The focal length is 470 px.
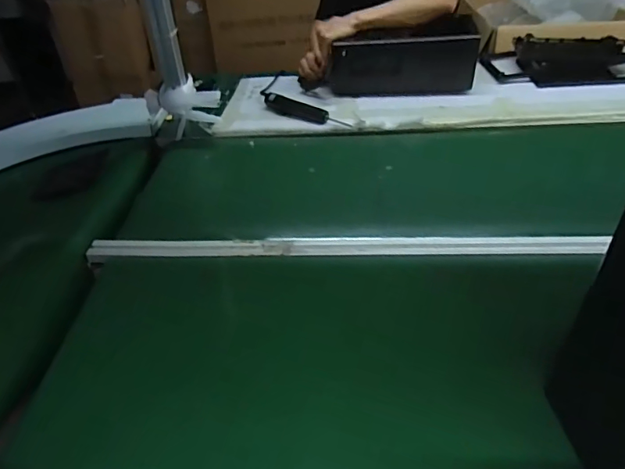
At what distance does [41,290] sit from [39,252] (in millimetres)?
99

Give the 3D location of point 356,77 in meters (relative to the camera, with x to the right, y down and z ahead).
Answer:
(0.112, -0.411, 1.254)

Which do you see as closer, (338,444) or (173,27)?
(338,444)

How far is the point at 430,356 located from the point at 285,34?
187.7 centimetres

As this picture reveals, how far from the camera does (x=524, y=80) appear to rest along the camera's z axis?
1.293 meters

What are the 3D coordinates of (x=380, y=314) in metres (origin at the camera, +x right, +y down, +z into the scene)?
(0.110, 0.132, 0.794)

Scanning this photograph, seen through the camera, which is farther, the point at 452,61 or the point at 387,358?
the point at 452,61

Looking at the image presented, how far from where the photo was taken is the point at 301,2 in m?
2.142

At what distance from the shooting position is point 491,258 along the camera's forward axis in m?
0.736

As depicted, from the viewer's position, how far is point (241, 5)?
2199 mm

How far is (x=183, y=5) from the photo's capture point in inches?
93.53

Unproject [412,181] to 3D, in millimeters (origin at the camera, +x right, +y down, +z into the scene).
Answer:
(198, -106, 967)

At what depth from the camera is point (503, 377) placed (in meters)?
0.722

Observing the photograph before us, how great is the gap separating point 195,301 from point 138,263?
116 millimetres

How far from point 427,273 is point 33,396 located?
60.1 centimetres

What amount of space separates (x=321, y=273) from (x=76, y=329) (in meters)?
0.392

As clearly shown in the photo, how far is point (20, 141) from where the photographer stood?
1134mm

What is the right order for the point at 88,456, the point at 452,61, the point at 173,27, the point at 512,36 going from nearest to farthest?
the point at 88,456 → the point at 173,27 → the point at 452,61 → the point at 512,36

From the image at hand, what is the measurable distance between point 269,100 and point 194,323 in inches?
27.10

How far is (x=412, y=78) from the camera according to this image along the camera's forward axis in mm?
1239

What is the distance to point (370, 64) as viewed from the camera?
4.040ft

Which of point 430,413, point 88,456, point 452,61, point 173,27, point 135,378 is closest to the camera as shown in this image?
point 88,456

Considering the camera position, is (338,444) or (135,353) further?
(338,444)
